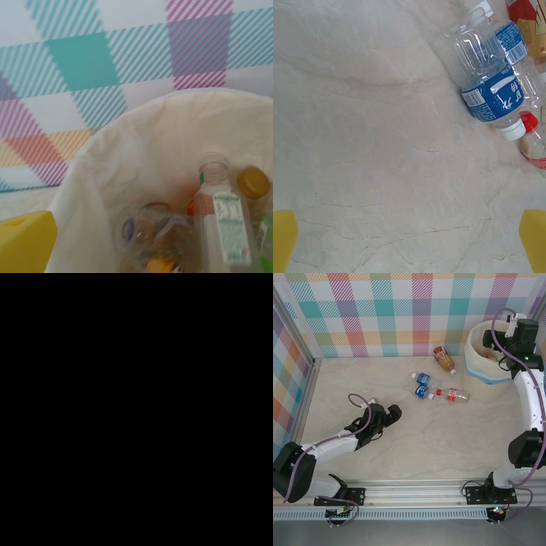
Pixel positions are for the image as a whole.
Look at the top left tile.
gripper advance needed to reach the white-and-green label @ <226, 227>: 108 mm.
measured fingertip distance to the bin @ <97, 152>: 152 mm.
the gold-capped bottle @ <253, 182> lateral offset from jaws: 113 mm right.
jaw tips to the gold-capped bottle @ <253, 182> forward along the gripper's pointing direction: 165 mm.
